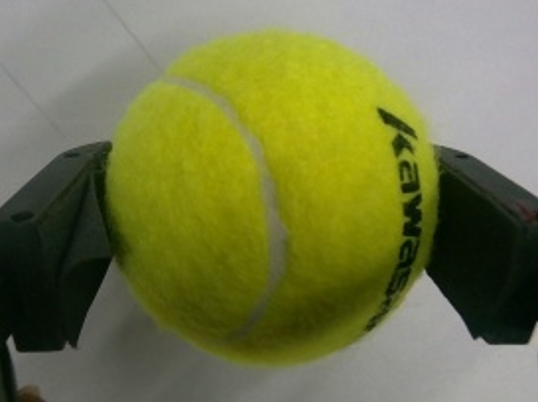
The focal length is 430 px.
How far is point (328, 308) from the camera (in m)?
0.06
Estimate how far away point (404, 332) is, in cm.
14.1
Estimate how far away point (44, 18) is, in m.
0.11
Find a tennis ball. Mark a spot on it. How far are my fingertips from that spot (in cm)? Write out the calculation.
Where the fingertips would meet: at (261, 178), depth ≈ 10.8 cm
Tennis ball: at (272, 170), depth ≈ 5.8 cm
Forward = object depth - fingertip depth = 5.8 - 10.8 = -5.0 cm
Right of the fingertips ≈ -0.1 cm
Down from the fingertips ≈ 0.1 cm
Straight-line distance = sqrt(forward^2 + right^2 + down^2) = sqrt((-5.0)^2 + (-0.1)^2 + 0.1^2) = 5.0 cm
